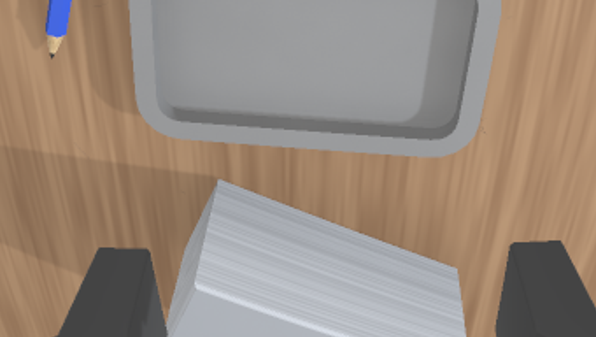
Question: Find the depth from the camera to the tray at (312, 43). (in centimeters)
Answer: The depth is 24 centimeters.

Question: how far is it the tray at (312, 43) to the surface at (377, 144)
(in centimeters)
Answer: approx 4 centimeters

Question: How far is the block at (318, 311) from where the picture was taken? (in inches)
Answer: About 10 inches from the camera.

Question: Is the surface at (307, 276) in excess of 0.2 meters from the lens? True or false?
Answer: true

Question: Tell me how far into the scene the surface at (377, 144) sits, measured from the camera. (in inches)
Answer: Roughly 10 inches from the viewpoint.

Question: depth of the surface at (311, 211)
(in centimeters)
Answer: 29 centimeters, roughly.

